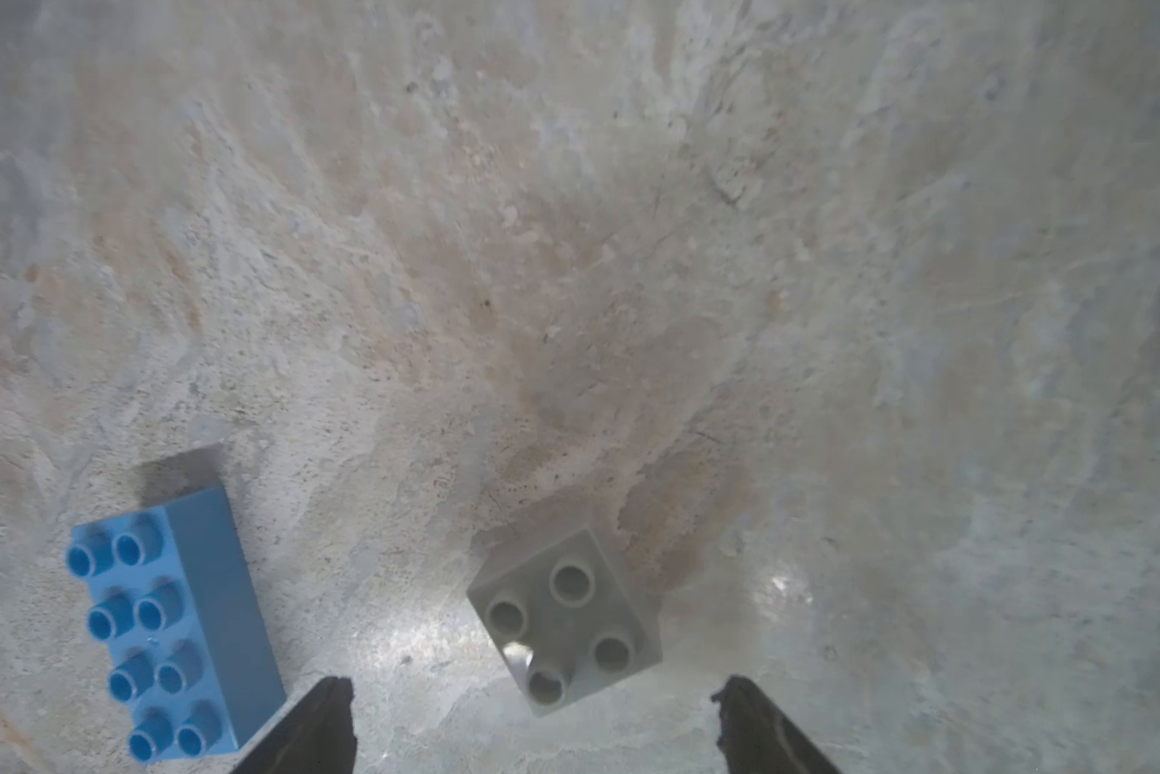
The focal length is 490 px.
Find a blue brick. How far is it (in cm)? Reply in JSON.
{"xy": [157, 561], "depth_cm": 12.5}
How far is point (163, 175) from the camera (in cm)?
13.2
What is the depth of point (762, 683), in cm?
11.8
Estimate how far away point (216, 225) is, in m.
0.131
